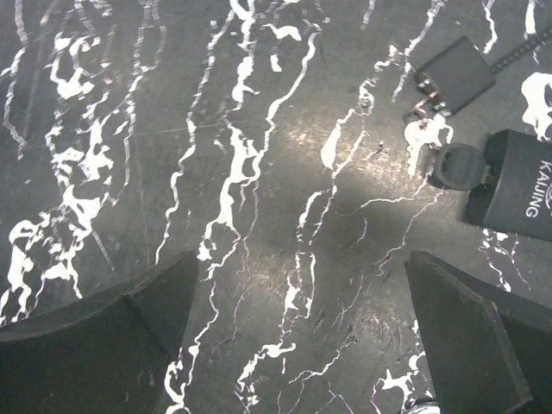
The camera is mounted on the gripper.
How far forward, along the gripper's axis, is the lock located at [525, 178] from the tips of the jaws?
About 2.3 inches
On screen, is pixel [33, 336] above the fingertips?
No
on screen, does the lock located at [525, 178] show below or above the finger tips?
Above
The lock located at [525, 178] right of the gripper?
Yes
